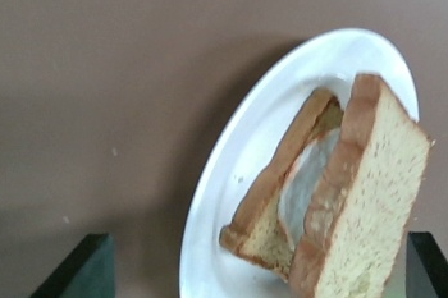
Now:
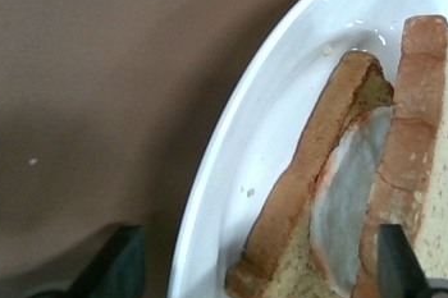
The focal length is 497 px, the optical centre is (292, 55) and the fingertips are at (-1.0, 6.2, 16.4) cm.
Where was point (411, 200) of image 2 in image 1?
[338, 194]
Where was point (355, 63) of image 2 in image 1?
[320, 97]
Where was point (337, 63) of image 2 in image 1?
[308, 96]
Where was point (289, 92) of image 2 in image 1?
[271, 115]
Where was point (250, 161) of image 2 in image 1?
[242, 160]
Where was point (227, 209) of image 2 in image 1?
[224, 188]
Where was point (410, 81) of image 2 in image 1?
[352, 115]
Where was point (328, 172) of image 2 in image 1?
[293, 170]
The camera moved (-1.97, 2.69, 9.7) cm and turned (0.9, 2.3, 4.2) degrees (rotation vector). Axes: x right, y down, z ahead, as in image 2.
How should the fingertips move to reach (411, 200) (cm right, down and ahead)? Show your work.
Match in image 1: (338, 194)
Lens distortion: small
Without the rotation = (338, 194) rotated by (-0.9, -2.3, -4.2) degrees = (328, 199)
Shift in x = 328 - 411 = -83 px
Pixels from centre = 328 - 292 = 36 px
Depth = (focal length · move right - pixels from centre · move ahead) / shift = (497 · (-1.97) - 36 · 9.7) / (-83) = (-979.09 - 349.2) / (-83) = -1328.29 / (-83) = 16.0 cm
Right of the camera = (x - centre x) · depth / focal length = (411 - 292) · 16.0 / 497 = 3.8 cm
Down from the camera = (y - centre y) · depth / focal length = (200 - 55) · 16.0 / 497 = 4.7 cm
From the fingertips = (right, down, depth) - fingertips = (3.8, 4.7, 16.0) - (-1.0, 6.2, 16.4) = (4.8, -1.5, -0.4) cm
If I closed now, would that point be between the fingertips? maybe
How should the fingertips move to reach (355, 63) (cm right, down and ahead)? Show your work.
Match in image 1: (320, 97)
Lens distortion: small
Without the rotation = (320, 97) rotated by (-0.9, -2.3, -4.2) degrees = (303, 103)
Shift in x = 303 - 355 = -52 px
Pixels from centre = 303 - 292 = 11 px
Depth = (focal length · move right - pixels from centre · move ahead) / shift = (497 · (-1.97) - 11 · 9.7) / (-52) = (-979.09 - 106.7) / (-52) = -1085.79 / (-52) = 20.9 cm
Right of the camera = (x - centre x) · depth / focal length = (355 - 292) · 20.9 / 497 = 2.6 cm
Down from the camera = (y - centre y) · depth / focal length = (63 - 55) · 20.9 / 497 = 0.3 cm
From the fingertips = (right, down, depth) - fingertips = (2.6, 0.3, 20.9) - (-1.0, 6.2, 16.4) = (3.6, -5.9, 4.5) cm
If I closed now, would that point be between the fingertips? no
